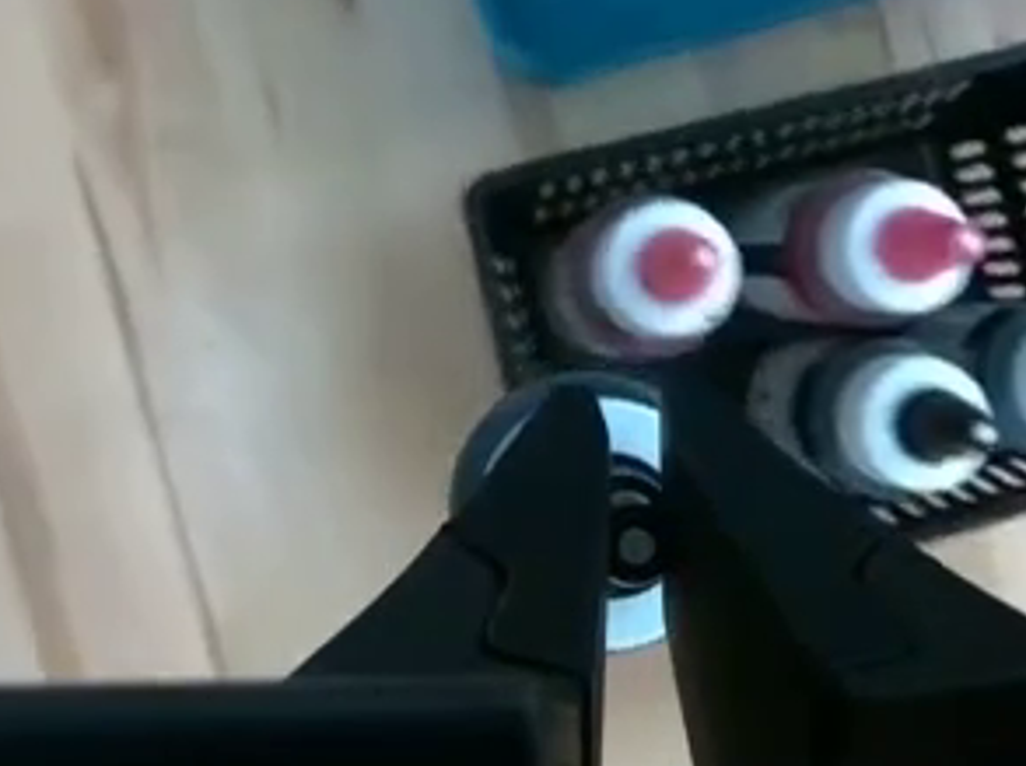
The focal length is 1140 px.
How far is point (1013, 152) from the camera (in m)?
0.301
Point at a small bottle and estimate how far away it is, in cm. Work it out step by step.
Location: (646, 278)
Endpoints: (644, 197), (644, 358)
Span in the image = 358 - 197 = 161 px
True span ~ 3.3 cm
Depth = focal length * true span / span in the image = 1140 * 3.3 / 161 = 23.4 cm
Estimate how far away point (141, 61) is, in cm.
31.5
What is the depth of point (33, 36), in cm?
31.3
